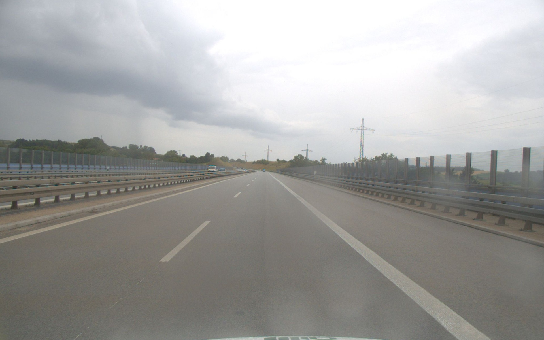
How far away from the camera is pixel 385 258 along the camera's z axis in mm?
7899

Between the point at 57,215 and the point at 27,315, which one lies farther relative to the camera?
the point at 57,215

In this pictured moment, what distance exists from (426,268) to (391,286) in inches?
56.5

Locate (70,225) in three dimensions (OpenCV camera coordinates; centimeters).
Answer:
(-532, 144, 1184)

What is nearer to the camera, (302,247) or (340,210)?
(302,247)

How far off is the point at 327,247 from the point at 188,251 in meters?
2.70

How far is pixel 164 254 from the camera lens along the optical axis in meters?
8.00

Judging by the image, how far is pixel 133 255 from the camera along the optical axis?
792cm

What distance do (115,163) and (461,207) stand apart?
5830 centimetres

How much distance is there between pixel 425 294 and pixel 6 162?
4170 cm

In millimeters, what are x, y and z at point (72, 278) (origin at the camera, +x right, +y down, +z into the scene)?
(-2788, 1453, 6257)

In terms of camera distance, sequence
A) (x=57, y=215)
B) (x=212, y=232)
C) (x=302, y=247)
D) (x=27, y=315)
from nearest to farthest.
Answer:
(x=27, y=315) < (x=302, y=247) < (x=212, y=232) < (x=57, y=215)

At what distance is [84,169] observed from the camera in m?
55.7

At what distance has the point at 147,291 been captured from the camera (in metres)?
5.64

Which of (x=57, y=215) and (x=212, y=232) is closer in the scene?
(x=212, y=232)

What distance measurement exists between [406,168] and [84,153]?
4250cm

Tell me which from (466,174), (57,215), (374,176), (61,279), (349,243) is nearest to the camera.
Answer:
(61,279)

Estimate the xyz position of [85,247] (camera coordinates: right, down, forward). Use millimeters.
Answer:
(-3585, 1430, 8578)

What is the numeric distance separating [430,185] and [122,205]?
1408cm

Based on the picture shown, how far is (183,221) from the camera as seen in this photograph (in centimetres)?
1305

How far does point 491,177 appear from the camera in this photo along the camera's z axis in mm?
16003

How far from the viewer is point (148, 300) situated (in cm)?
524

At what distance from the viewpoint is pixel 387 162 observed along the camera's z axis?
98.1 ft
